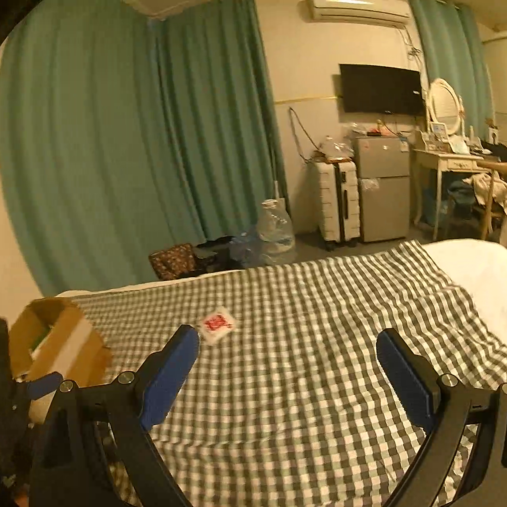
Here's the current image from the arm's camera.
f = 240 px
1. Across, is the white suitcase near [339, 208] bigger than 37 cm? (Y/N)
N
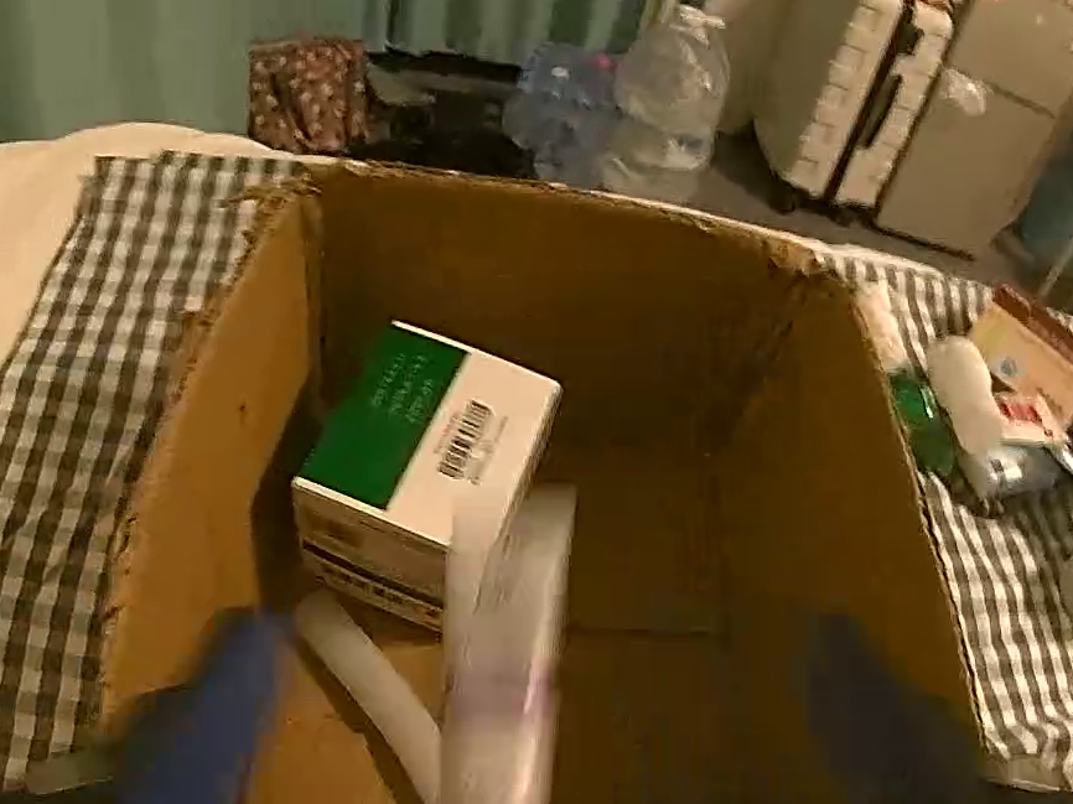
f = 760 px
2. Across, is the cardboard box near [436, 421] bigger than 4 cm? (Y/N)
Y
